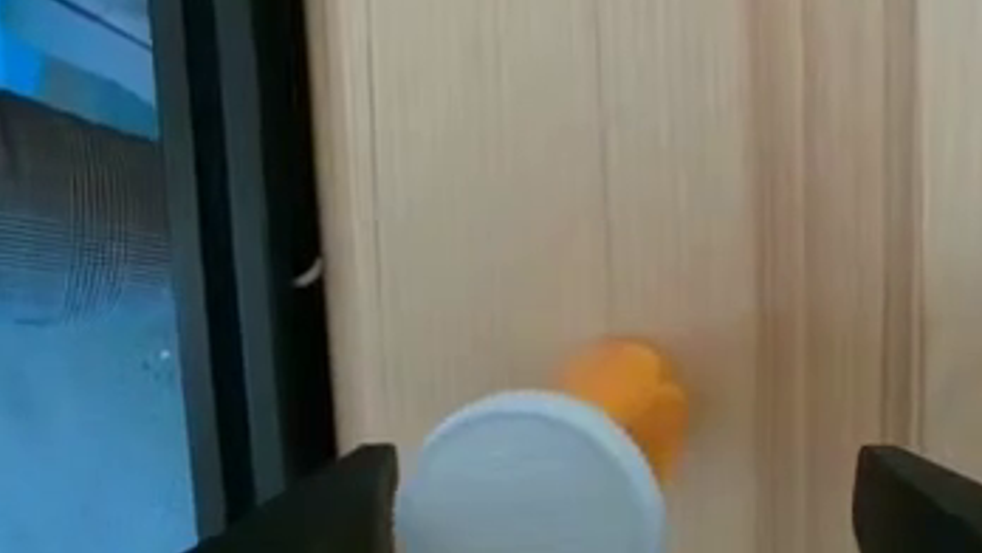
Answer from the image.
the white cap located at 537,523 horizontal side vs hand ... left
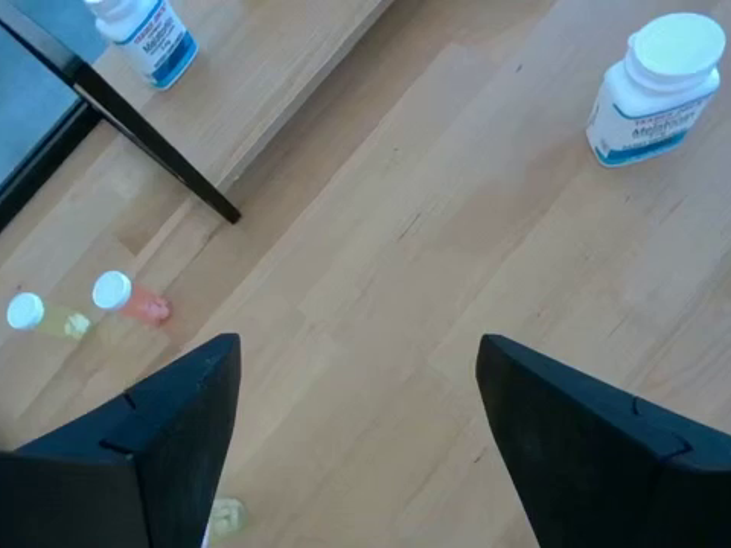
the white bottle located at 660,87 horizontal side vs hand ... right
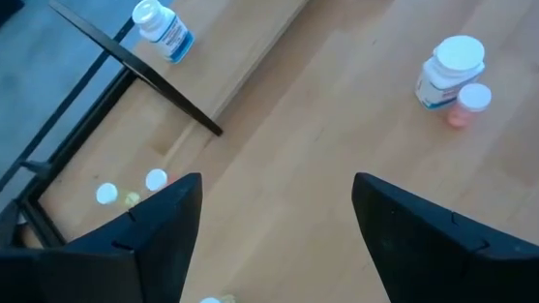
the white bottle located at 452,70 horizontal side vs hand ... right
